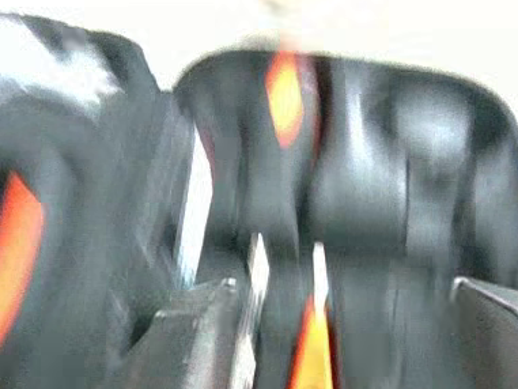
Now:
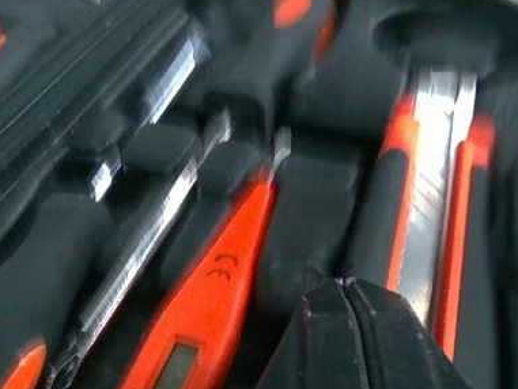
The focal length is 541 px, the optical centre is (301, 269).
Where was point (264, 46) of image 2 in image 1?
[273, 162]
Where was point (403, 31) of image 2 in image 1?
[387, 120]
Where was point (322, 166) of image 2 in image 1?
[357, 293]
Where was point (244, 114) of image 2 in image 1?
[275, 243]
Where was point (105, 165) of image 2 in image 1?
hidden
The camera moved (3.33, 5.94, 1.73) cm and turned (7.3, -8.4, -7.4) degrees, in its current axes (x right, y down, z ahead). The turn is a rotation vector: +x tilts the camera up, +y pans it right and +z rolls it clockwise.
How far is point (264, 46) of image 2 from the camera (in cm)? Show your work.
Same point in image 1: (273, 162)
Lens distortion: small
Without the rotation = (273, 162) rotated by (-7.3, 8.4, 7.4) degrees = (362, 234)
Parallax in y = 234 − 46 = 188 px
Pixels from centre = 234 − 269 = -35 px
Depth = (focal length × move down − pixels from centre × move ahead) ÷ parallax = (541 × 5.94 − (-35) × 1.73) ÷ 188 = (3213.54 − (-60.55)) ÷ 188 = 3274.09 ÷ 188 = 17.4 cm
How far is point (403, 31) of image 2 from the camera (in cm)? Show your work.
Same point in image 1: (387, 120)
Lens distortion: small
Without the rotation = (387, 120) rotated by (-7.3, 8.4, 7.4) degrees = (482, 205)
Parallax in y = 205 − 31 = 174 px
Pixels from centre = 205 − 269 = -64 px
Depth = (focal length × move down − pixels from centre × move ahead) ÷ parallax = (541 × 5.94 − (-64) × 1.73) ÷ 174 = (3213.54 − (-110.72)) ÷ 174 = 3324.26 ÷ 174 = 19.1 cm
